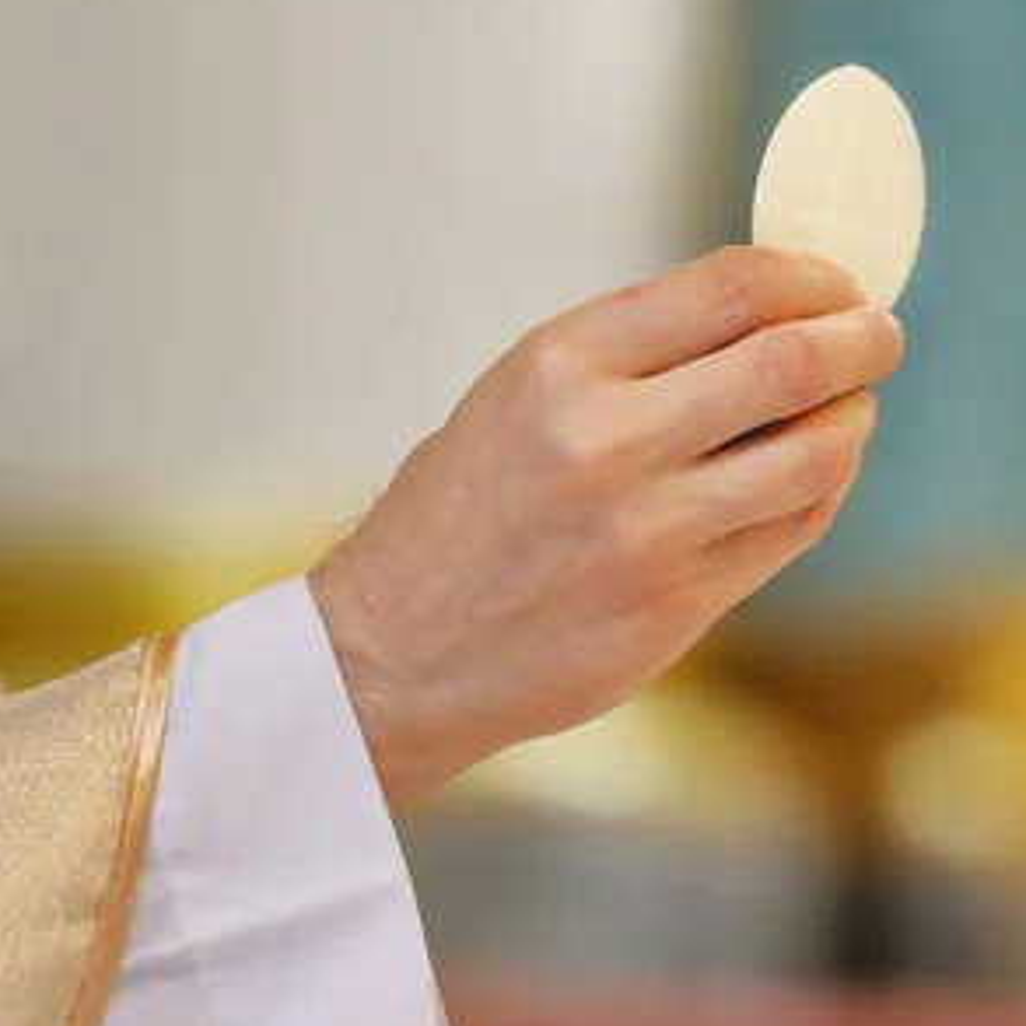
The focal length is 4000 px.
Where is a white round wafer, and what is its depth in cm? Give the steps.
Pixel: (845, 183)
Opposite edges: (831, 71), (870, 302)
Size in pixels = sqrt((870 - 831)**2 + (302 - 71)**2) = 234 px
Actual size ~ 6.2 cm
Distance from the camera = focal length * actual size / size in pixels = 4000 * 6.2 / 234 = 106.0 cm
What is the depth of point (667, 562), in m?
1.033
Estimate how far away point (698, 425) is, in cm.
101.9
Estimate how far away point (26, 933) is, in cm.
112.9
